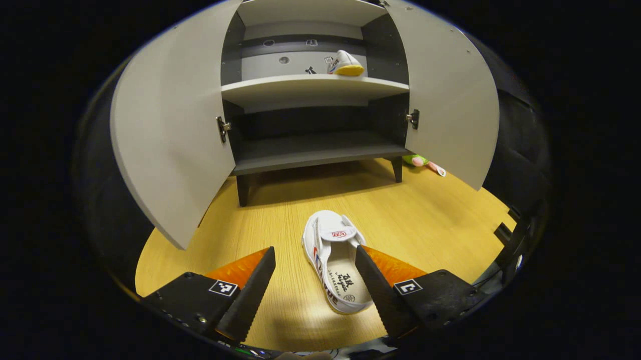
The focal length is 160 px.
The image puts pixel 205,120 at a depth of 17.9 cm.
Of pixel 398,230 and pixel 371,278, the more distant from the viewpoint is pixel 398,230.
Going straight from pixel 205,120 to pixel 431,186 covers 56.5 cm.
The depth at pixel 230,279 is 7.7 cm.
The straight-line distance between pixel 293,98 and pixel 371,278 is 50.8 cm.
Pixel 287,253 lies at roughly 25.0 cm from the camera.
